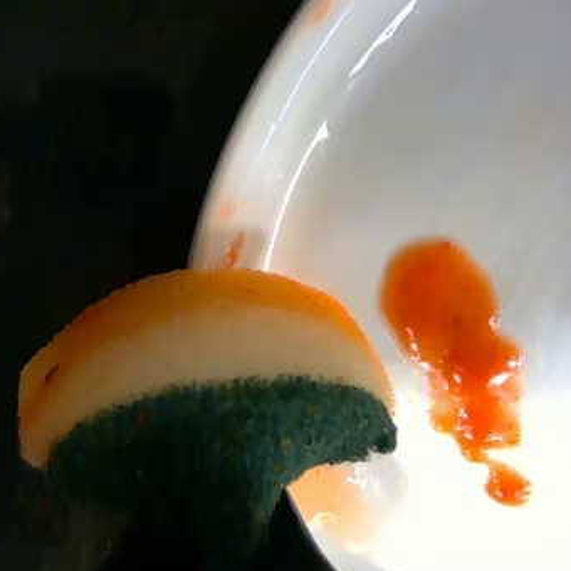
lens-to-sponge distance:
74 millimetres
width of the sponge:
49 millimetres
